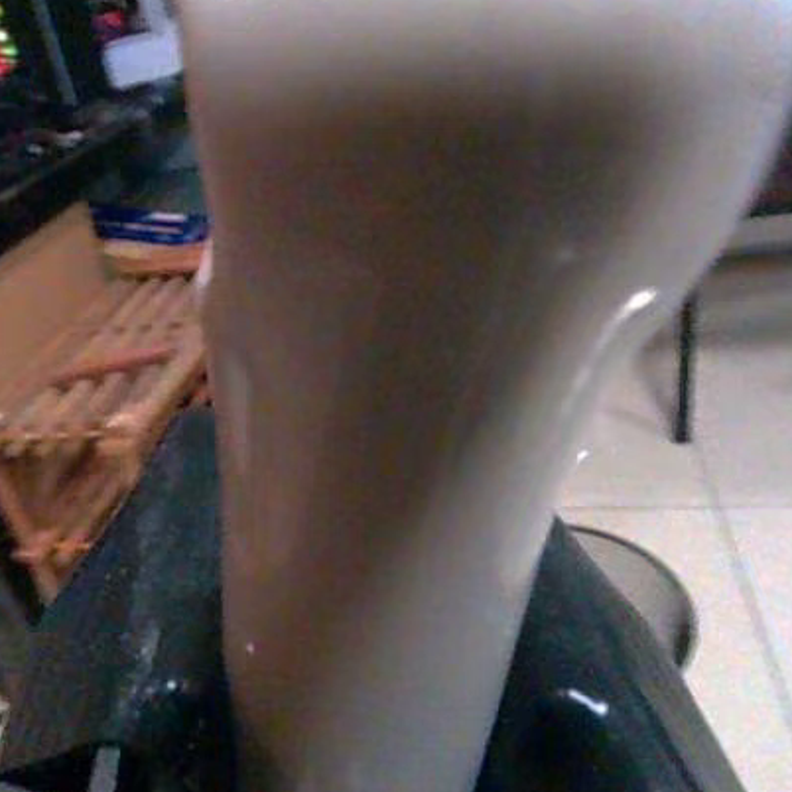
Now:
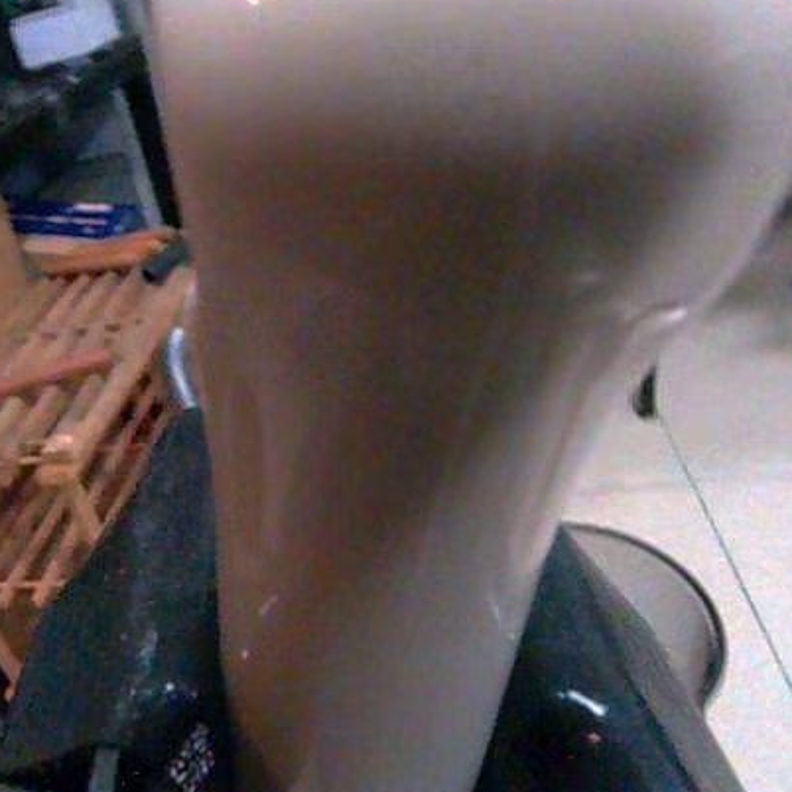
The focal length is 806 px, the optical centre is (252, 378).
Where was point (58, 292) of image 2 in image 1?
[129, 291]
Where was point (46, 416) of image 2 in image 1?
[110, 397]
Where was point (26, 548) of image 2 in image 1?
[86, 513]
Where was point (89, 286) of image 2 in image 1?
[158, 287]
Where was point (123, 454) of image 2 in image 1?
hidden
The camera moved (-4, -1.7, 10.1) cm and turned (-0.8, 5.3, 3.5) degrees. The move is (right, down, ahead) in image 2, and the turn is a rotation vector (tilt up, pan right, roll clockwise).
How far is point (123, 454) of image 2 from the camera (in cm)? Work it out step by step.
Same point in image 1: hidden, so can't triangulate
Depth by eye ~ 106.8 cm
